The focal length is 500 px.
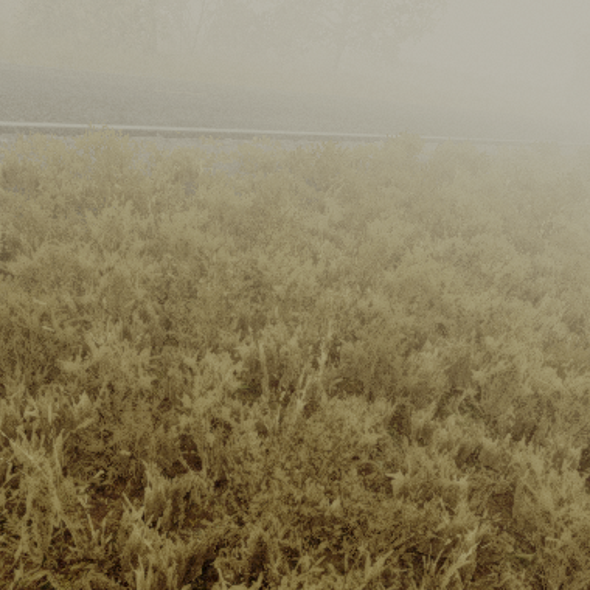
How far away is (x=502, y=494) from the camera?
314 cm

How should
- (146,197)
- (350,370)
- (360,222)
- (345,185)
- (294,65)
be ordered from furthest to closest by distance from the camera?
(294,65)
(345,185)
(360,222)
(146,197)
(350,370)

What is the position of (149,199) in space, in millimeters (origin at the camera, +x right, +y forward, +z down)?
(-1601, 5728, -1043)

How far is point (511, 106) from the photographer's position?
32.9 meters

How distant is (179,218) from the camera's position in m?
5.28

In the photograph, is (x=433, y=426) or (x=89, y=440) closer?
(x=89, y=440)

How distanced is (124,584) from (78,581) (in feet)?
0.68

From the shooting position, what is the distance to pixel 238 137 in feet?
35.5

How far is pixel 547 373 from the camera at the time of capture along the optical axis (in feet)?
11.3

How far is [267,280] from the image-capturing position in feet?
15.0

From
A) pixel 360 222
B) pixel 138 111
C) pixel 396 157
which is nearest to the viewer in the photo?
pixel 360 222

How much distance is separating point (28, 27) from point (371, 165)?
17.7 metres

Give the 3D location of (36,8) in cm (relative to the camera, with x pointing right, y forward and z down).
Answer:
(-959, 1999, -1061)

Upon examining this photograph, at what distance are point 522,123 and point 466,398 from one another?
896 inches

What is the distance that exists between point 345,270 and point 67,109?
728cm

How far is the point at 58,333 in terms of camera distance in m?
3.18

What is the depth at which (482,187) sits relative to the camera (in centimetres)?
976

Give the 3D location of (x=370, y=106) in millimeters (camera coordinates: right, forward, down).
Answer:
(2780, 18443, -6765)

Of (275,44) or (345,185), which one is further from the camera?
(275,44)

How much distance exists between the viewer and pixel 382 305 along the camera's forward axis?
13.6 feet

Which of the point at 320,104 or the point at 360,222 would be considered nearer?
the point at 360,222
